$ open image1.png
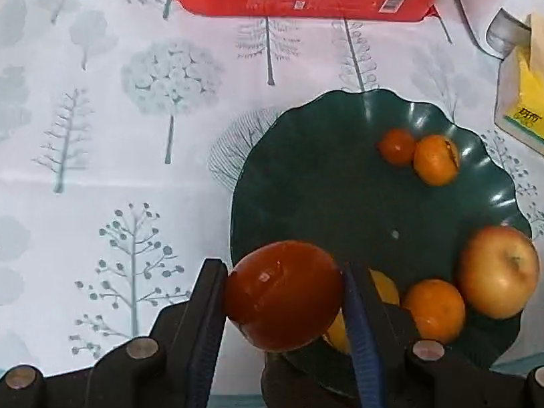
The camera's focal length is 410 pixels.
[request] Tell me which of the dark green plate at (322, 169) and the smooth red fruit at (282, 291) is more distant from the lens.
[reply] The dark green plate.
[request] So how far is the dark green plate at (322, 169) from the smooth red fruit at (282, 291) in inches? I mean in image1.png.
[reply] Roughly 8.2 inches.
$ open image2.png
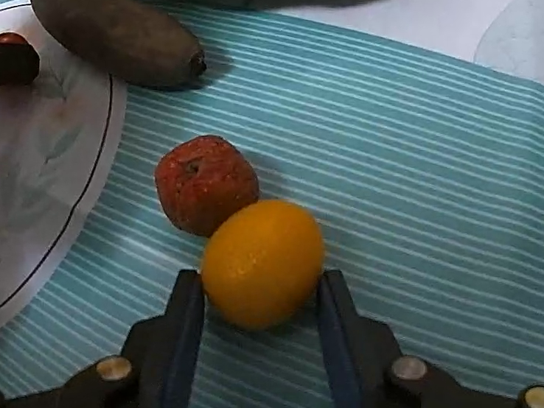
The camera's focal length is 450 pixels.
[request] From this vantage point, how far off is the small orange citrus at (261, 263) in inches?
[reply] Roughly 4.3 inches.
